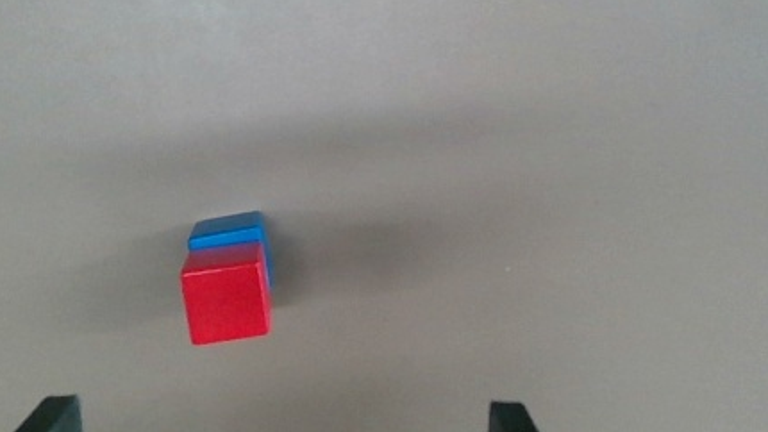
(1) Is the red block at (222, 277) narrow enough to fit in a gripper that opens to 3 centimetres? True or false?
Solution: False
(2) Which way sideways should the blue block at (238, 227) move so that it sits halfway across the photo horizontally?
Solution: right
